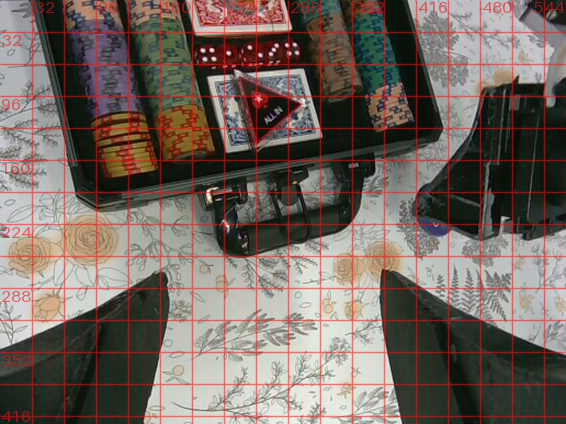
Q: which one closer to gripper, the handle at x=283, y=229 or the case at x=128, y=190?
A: The case.
